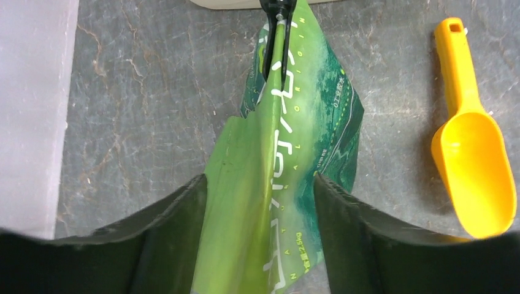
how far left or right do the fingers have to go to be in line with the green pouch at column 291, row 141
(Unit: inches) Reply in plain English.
The left/right displacement of the green pouch at column 291, row 141 relative to the tool tip is 0.7 inches right.
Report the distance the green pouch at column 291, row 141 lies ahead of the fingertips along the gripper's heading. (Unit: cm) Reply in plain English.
To be level with the green pouch at column 291, row 141, the gripper must still advance 2.6 centimetres.
